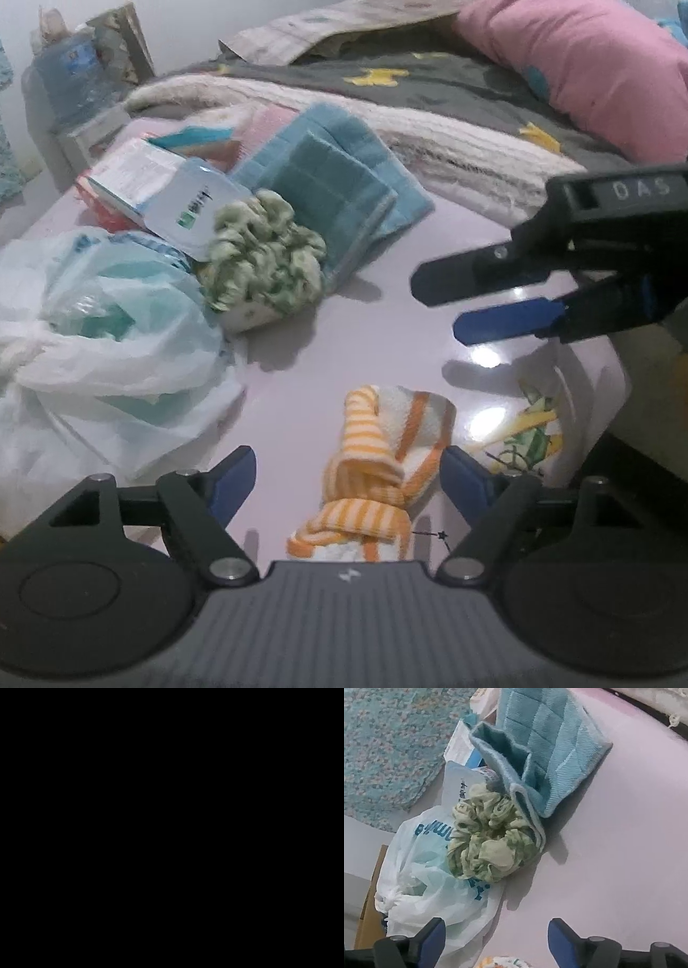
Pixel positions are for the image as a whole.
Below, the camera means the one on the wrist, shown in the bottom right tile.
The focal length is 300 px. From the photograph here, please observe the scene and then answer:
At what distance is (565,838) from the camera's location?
21.9cm

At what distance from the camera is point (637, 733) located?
0.574 ft

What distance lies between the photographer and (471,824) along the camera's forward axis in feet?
0.80

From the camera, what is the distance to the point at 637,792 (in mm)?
165

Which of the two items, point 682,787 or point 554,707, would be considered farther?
point 554,707

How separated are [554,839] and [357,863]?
5.791ft

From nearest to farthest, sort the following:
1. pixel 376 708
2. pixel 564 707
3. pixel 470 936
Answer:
pixel 564 707
pixel 470 936
pixel 376 708

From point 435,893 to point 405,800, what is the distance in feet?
6.10

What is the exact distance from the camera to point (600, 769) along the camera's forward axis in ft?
0.67

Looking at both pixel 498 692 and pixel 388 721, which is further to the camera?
pixel 388 721

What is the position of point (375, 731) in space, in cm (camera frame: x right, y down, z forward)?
(-89.1, -64.3, 170.8)

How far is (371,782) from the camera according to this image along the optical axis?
1861mm

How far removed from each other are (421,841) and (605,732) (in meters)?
0.22

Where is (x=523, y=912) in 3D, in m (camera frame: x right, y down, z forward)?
(0.007, 0.069, 0.237)

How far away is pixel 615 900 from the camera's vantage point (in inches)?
6.15

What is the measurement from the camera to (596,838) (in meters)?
0.19

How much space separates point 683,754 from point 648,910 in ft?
0.27
